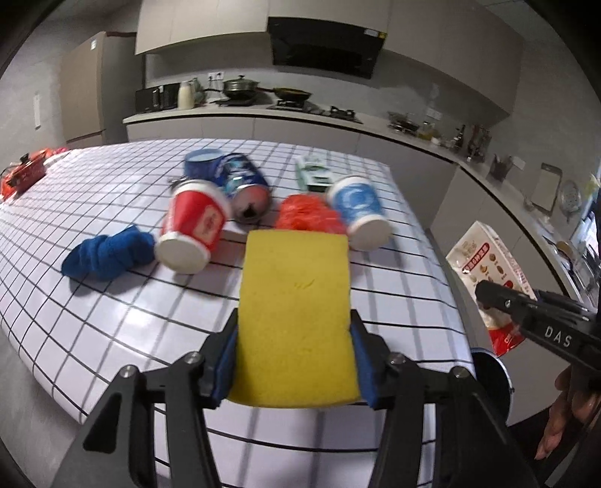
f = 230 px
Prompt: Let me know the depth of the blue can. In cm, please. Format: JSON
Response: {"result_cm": 24.6}

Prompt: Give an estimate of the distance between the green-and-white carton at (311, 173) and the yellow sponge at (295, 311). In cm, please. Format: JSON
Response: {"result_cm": 27.9}

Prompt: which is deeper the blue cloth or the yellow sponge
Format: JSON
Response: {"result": "blue cloth"}

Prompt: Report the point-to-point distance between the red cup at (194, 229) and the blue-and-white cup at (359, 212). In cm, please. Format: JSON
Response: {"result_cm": 17.4}

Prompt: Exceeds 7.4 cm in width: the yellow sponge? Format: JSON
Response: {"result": false}

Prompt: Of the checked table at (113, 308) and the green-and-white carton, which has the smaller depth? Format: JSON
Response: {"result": "checked table"}

